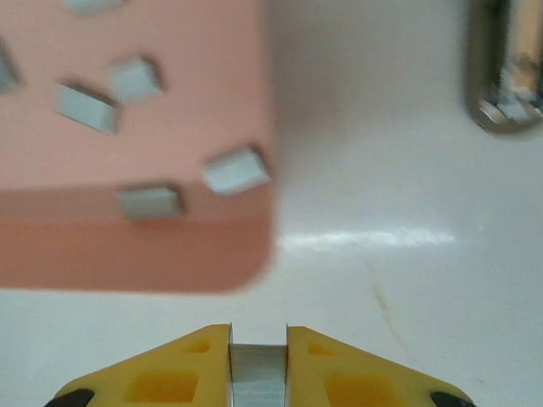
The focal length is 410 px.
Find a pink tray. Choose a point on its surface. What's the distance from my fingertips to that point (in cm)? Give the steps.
Where the fingertips would meet: pixel (260, 347), depth ≈ 9.4 cm
Pink tray: pixel (22, 181), depth ≈ 18.2 cm
Forward = object depth − fingertip depth = 18.2 − 9.4 = 8.8 cm
Right of the fingertips ≈ -10.6 cm
Down from the fingertips ≈ -4.3 cm
Straight-line distance = √(forward² + right² + down²) = √(8.8² + (-10.6)² + (-4.3)²) = 14.4 cm
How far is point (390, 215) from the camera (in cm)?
15.4
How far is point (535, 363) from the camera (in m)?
0.165
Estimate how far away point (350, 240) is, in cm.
16.2
